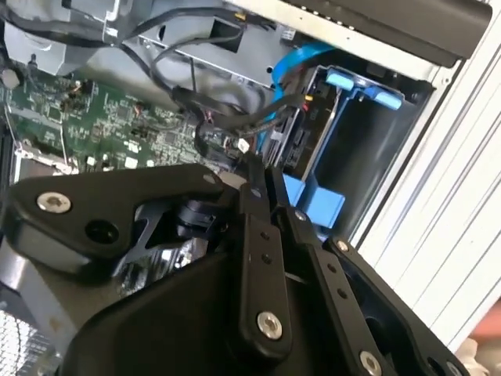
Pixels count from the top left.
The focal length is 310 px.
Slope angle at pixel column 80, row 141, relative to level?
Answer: 4°
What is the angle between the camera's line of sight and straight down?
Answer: 21°
